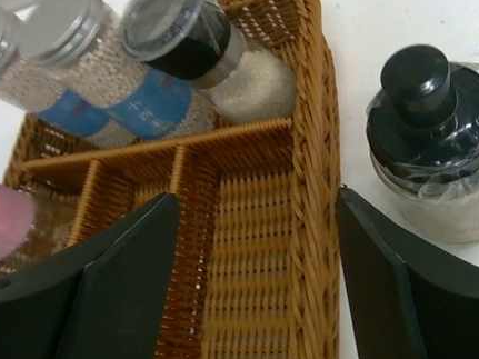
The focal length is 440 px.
**Question:** Tell me which way, left or right, the TCP should go for the bottle at x=440, y=128.
**Answer:** right

**Question:** How far ahead of your fingertips is the bottle at x=440, y=128, counting only the way the gripper faces? Answer in centimetres.
**Answer:** 3.5 cm

**Question:** how much further forward from the fingertips to the brown wicker divided tray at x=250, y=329
Answer in centimetres.
**Answer:** 0.9 cm

